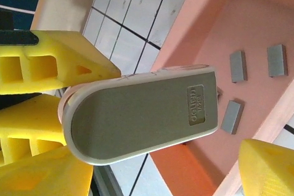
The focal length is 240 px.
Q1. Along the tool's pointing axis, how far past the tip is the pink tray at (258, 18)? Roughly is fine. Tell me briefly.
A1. 14 centimeters or so.

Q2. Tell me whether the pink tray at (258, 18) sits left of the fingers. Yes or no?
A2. no

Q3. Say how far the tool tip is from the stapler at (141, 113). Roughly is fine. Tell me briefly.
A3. 2 centimeters from the fingertips.

